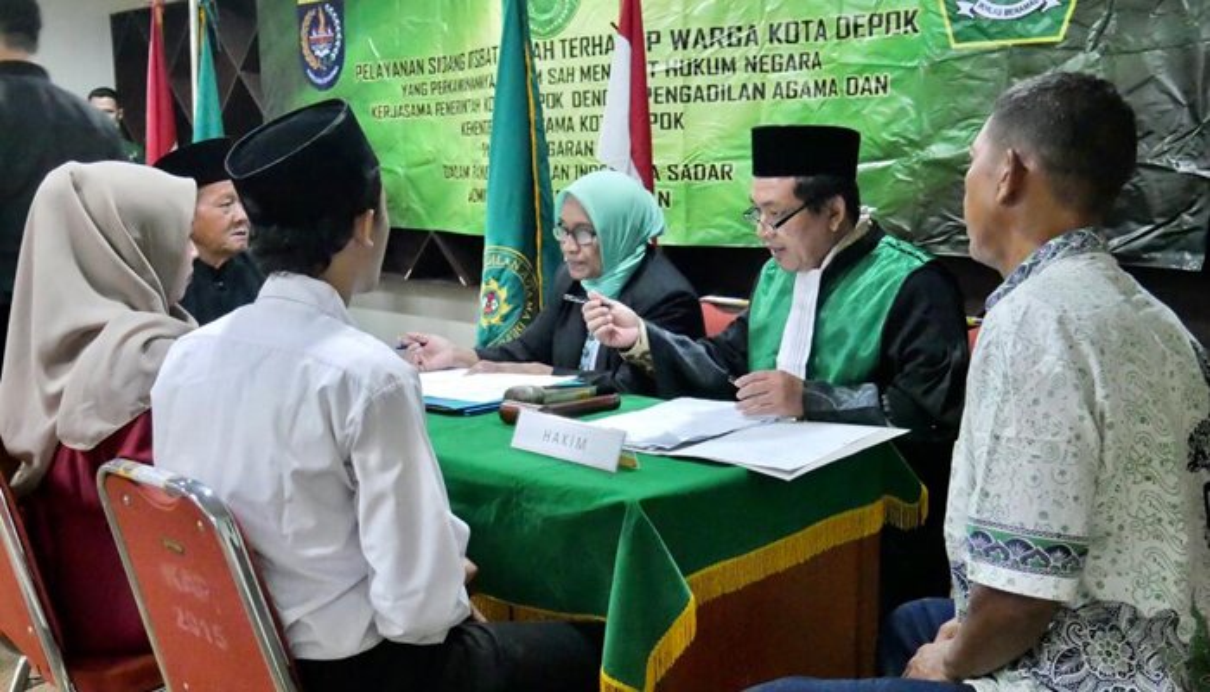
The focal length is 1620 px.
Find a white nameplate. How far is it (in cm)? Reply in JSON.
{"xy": [569, 440], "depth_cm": 240.4}
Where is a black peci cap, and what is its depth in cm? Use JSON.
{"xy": [306, 166], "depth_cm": 220.7}
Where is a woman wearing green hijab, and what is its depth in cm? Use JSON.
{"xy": [590, 265], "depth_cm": 349.6}
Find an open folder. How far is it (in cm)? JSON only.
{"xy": [744, 436], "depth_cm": 252.1}
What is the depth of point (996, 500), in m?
1.953
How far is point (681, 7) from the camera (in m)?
4.101
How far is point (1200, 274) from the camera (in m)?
3.335
